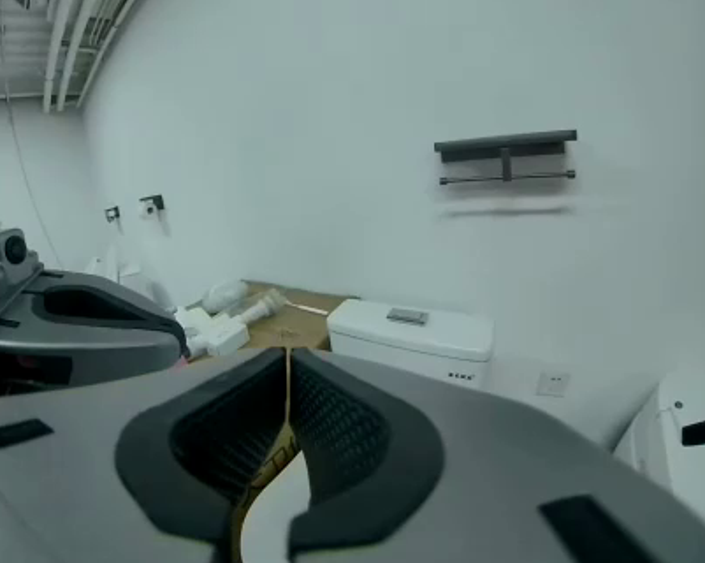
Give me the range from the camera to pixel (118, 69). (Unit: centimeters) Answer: Roughly 113.9 centimeters
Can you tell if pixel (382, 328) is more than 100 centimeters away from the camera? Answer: No
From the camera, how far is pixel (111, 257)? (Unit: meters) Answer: Roughly 1.489 meters
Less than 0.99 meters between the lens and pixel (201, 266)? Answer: No
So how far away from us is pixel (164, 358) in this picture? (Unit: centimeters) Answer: Roughly 11.7 centimeters
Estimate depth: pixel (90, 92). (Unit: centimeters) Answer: Roughly 155.4 centimeters
